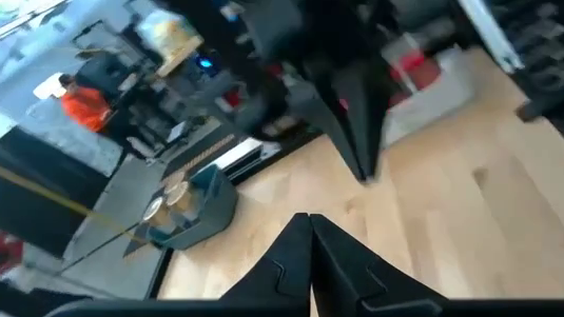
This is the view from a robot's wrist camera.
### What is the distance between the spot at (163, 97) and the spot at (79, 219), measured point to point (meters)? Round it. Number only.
2.15

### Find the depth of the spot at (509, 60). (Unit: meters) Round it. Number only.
0.47

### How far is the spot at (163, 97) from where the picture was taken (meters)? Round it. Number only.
4.69

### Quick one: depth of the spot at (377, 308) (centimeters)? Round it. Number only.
5

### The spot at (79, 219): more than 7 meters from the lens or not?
no

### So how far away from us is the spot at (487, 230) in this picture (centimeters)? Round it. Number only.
35

